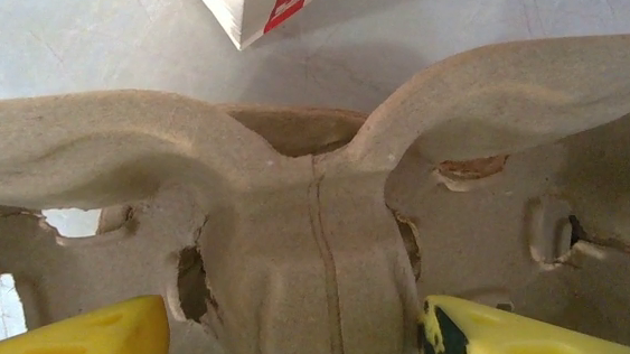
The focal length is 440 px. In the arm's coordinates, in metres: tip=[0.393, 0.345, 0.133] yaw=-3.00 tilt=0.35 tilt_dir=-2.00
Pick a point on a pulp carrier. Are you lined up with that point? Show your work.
Pulp carrier: at (304, 252)
Where the gripper would land: (295, 318)
Offset right in the picture ≈ 0.001 m
Offset up in the picture ≈ 0.018 m
Picture right, in the arm's axes = (cos(yaw), sin(yaw)) = (cos(-3.00), sin(-3.00)) = (-0.990, -0.141)
Picture up, in the arm's axes = (-sin(yaw), cos(yaw)) = (0.141, -0.990)
Move = offset right × picture right + offset up × picture up = 0.001 × (-0.990, -0.141) + 0.018 × (0.141, -0.990) = (0.002, -0.018) m
New position = tip + move = (0.393, 0.345) + (0.002, -0.018) = (0.395, 0.327) m
Distance to move = √(0.002² + (-0.018)²) = 0.018 m
Lined up (within 0.02 m)? 0.018 < 0.02, so yes
